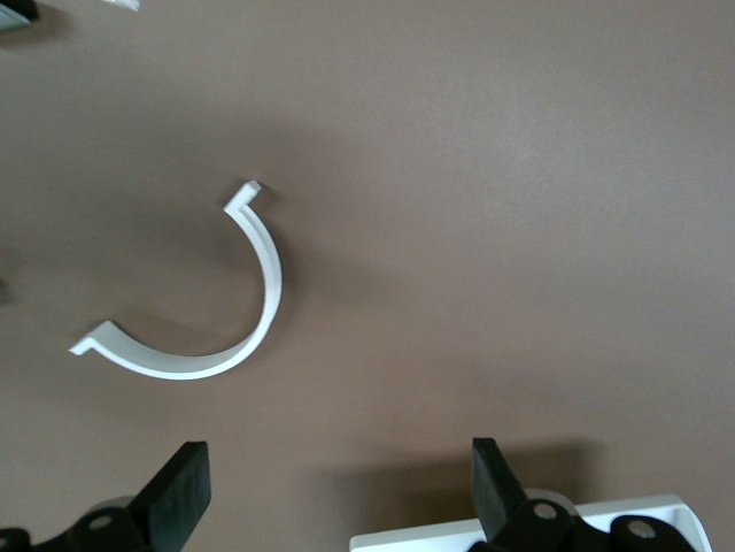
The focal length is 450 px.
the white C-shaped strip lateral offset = left by 8 in
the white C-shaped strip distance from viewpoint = 14 in
